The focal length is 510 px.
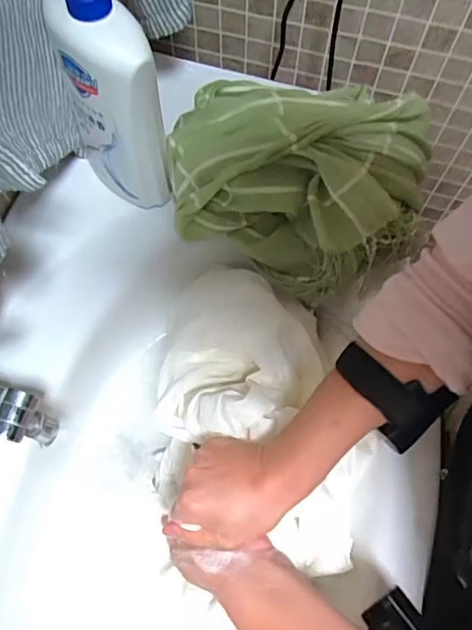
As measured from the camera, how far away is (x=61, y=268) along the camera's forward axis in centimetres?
56.4

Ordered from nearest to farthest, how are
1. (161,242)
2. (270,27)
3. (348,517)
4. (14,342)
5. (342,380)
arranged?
(342,380)
(348,517)
(14,342)
(161,242)
(270,27)

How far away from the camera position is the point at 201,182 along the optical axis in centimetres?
51.5

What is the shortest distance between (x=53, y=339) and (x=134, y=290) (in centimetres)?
10.2

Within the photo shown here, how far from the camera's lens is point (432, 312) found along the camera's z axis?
352 mm

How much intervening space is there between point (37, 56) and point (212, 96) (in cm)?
20.0

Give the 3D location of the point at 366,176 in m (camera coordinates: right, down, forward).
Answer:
(0.125, -0.133, 0.486)

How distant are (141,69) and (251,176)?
0.148 m

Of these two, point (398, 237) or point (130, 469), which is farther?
point (130, 469)

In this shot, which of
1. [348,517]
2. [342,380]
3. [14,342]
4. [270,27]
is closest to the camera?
[342,380]

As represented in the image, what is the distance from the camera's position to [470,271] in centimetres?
33.6

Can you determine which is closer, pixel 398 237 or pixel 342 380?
pixel 342 380

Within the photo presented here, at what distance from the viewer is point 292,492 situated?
0.392 meters

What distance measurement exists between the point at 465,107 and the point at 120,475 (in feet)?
2.341

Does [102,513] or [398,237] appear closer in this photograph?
[398,237]

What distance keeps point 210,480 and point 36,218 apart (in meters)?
0.363

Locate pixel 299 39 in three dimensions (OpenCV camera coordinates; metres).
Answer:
(0.092, -0.403, 0.734)

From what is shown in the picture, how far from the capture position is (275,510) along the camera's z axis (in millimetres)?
396

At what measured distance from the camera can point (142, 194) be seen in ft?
1.841

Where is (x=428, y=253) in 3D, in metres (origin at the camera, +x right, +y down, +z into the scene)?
(0.140, -0.044, 0.370)

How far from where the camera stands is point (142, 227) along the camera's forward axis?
592 mm

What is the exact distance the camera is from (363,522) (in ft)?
1.558

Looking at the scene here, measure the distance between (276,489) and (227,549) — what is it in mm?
64
